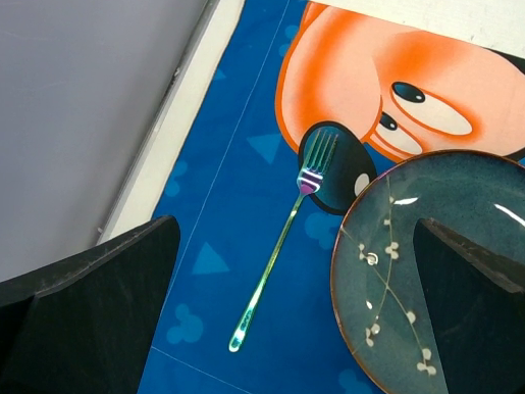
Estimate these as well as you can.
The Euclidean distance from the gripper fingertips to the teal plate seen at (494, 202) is 25.0 cm.
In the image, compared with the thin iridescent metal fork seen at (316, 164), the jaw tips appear lower.
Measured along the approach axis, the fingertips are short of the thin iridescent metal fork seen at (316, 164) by 16.4 cm.
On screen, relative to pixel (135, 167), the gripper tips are lower.
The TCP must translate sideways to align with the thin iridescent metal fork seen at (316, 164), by 1.0 cm right.
